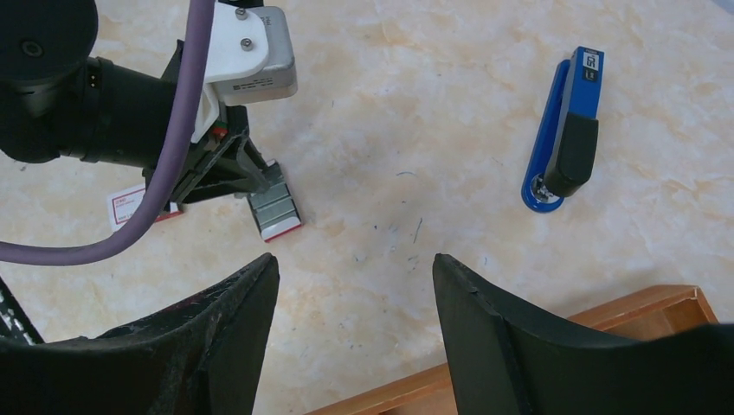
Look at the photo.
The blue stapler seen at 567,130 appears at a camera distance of 29 cm.
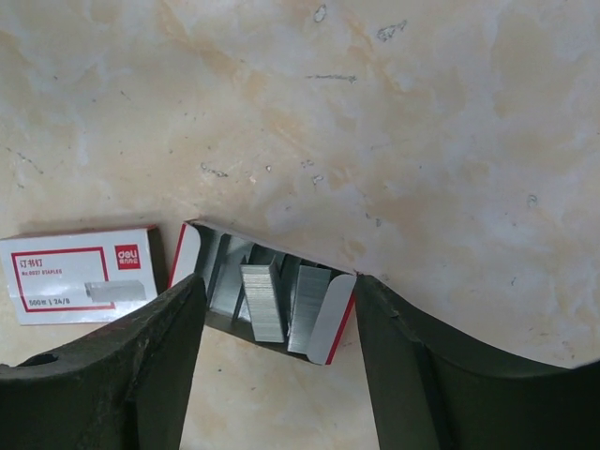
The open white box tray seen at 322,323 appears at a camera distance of 16 cm.
